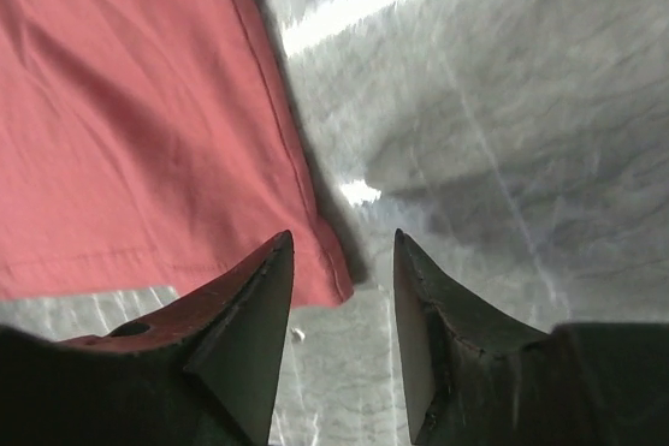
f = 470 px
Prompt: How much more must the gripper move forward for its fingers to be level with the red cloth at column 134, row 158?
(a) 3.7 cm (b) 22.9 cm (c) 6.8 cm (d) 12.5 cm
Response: (c)

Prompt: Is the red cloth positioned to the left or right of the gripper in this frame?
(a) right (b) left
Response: (b)

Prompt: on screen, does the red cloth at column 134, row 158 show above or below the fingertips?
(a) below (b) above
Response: (b)

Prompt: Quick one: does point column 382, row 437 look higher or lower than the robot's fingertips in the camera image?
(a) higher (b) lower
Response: (b)

